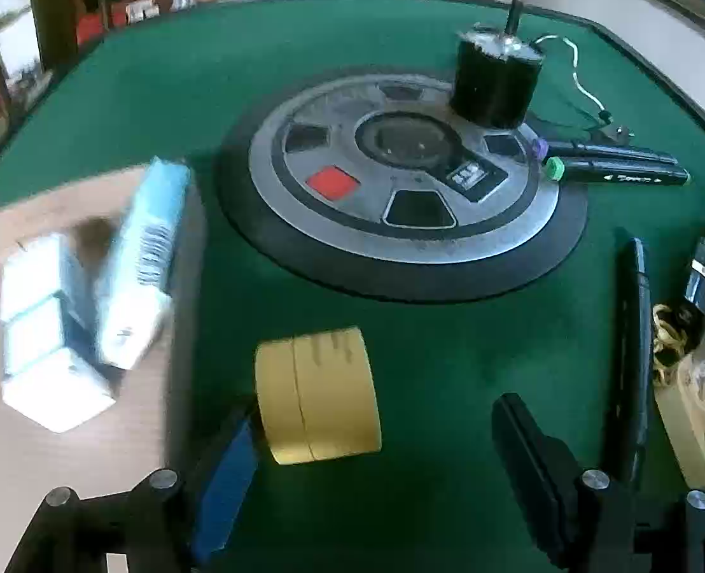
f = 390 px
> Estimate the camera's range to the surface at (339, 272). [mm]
170 millimetres
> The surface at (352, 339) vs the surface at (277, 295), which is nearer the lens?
the surface at (352, 339)
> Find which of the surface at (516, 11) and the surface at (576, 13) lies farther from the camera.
the surface at (576, 13)
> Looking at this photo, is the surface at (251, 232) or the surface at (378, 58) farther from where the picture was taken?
the surface at (378, 58)
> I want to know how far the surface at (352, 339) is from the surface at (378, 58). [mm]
288 millimetres
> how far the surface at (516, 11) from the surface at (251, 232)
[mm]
216 millimetres
